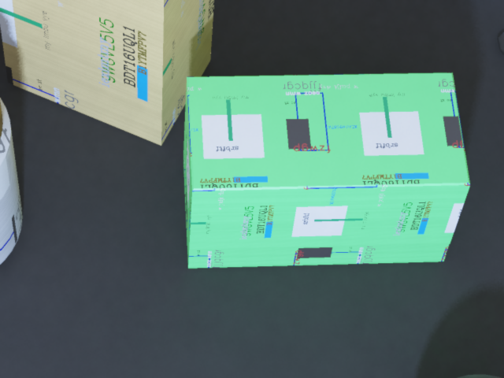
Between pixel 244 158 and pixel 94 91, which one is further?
pixel 94 91

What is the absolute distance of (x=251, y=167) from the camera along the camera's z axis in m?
0.726

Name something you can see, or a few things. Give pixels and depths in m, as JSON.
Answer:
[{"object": "box", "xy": [322, 169], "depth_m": 0.728}]

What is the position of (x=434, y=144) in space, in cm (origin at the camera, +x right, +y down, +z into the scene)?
(8.7, -2.1, 73.9)

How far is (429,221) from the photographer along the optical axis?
0.757 m

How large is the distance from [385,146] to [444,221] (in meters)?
0.052

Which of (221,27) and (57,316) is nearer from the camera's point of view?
(57,316)

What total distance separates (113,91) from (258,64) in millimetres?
95

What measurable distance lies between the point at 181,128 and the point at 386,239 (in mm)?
133

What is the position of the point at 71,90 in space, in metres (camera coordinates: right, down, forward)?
(-0.095, -0.052, 0.814)

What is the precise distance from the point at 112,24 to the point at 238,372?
181 millimetres

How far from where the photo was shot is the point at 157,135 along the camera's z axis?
813 mm

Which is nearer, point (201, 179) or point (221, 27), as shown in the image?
point (201, 179)

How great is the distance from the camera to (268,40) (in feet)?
2.826

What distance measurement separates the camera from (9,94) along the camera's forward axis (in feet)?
2.731

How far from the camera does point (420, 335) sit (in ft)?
2.534

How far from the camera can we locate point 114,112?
81.3 centimetres

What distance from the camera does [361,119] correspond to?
0.744m
